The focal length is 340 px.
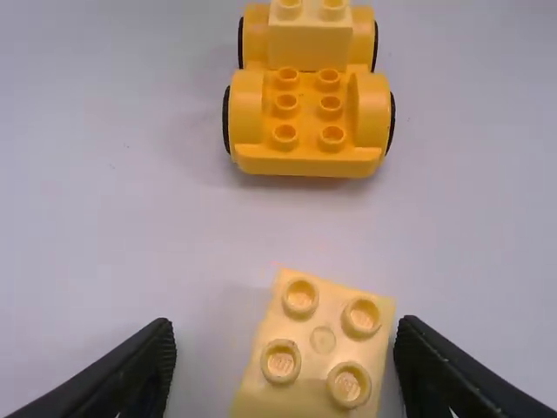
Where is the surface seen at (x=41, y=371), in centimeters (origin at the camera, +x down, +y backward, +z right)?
(4.6, -9.7, -7.1)

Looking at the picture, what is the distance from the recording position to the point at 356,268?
0.378 ft

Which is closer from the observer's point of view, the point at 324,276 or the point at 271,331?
the point at 271,331

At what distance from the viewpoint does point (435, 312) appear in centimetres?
10.8

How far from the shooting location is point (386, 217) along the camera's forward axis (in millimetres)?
126

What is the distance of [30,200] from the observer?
5.04 inches

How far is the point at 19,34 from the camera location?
18.6cm

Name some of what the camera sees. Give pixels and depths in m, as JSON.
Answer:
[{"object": "loose pale-yellow block", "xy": [322, 340], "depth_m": 0.084}]

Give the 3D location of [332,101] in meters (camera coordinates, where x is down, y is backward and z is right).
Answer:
(-0.041, -0.126, 0.017)

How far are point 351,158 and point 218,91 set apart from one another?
8.2 centimetres

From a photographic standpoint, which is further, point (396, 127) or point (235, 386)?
point (396, 127)

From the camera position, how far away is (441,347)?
0.073 metres

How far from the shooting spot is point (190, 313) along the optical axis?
106 millimetres

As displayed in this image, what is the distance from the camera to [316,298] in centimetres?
8.8

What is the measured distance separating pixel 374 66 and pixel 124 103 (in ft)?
0.399

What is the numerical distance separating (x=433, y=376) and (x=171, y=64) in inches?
6.92

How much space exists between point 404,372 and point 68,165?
5.66 inches
